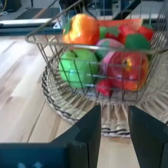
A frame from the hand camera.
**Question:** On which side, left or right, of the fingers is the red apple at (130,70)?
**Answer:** From what I can see, right.

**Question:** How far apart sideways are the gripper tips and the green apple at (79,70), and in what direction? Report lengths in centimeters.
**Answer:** Roughly 5 cm to the left for the green apple at (79,70).

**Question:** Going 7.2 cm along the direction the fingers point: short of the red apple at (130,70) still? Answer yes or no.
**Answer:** yes

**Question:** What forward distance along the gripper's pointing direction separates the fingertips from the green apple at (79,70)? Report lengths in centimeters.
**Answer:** About 17 cm.

